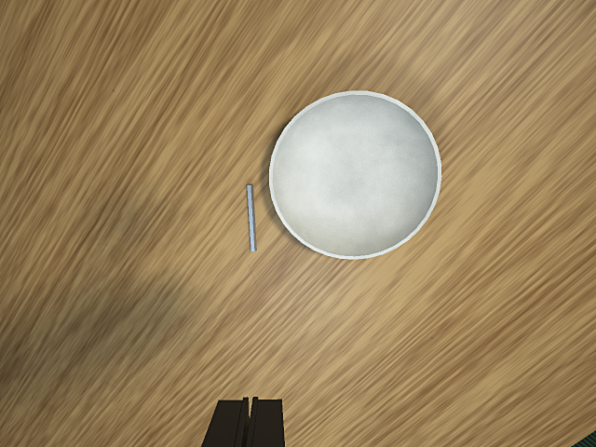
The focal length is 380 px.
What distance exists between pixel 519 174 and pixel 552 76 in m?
0.082

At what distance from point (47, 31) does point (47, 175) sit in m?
0.131

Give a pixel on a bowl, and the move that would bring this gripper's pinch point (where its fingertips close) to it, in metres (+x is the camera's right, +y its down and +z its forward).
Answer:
(355, 174), offset (0.064, -0.095, 0.248)

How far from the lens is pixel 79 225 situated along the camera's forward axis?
1.284 feet

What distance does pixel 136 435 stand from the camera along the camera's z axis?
47.6cm

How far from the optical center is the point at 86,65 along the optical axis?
13.42 inches

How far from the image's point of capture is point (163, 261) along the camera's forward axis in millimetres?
396

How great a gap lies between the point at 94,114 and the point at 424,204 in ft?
1.018

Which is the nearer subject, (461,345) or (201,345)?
(461,345)

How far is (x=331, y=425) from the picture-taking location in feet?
1.455

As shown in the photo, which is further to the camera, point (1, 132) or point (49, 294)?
point (49, 294)

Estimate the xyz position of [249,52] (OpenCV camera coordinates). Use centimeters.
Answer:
(-4.2, -14.6, 32.5)

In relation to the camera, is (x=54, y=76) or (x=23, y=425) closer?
(x=54, y=76)

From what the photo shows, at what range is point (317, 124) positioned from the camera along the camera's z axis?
32.5 cm

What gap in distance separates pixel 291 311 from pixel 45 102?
1.019 ft

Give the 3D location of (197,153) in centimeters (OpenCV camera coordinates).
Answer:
(-9.4, -6.6, 35.7)

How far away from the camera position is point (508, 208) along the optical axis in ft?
1.138

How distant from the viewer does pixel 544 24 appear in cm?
30.0
